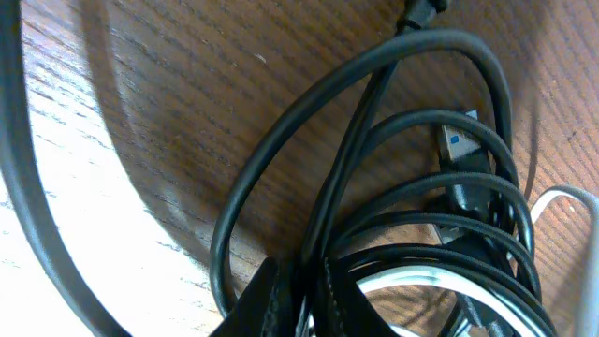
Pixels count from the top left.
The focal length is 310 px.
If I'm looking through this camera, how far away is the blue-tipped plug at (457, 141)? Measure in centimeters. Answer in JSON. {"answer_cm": 9.4}
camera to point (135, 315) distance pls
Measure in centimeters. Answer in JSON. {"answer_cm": 9.5}
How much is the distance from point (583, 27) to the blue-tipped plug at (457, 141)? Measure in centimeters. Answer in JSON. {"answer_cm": 5.2}
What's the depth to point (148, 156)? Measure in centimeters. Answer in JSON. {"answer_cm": 7.6}
